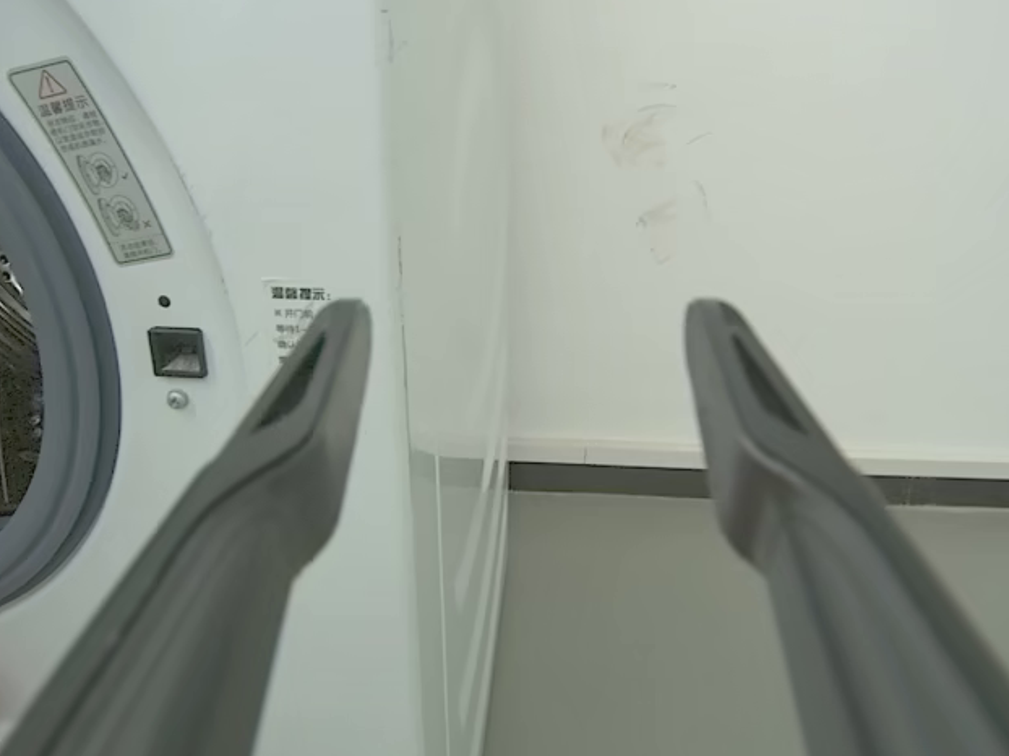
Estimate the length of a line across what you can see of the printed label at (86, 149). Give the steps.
True size ≈ 8.3 cm
Opposite edges: (38, 66), (151, 259)
Size in pixels = √((151 − 38)² + (259 − 66)²) = 224 px
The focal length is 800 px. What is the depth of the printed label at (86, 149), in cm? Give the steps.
Distance from the camera = focal length × true size / size in pixels = 800 × 8.3 / 224 = 29.6 cm
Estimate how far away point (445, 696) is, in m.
0.449
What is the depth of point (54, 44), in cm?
29.2
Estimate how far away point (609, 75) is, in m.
0.877
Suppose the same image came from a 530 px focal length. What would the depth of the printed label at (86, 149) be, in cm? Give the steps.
Distance from the camera = focal length × true size / size in pixels = 530 × 8.3 / 224 = 19.6 cm
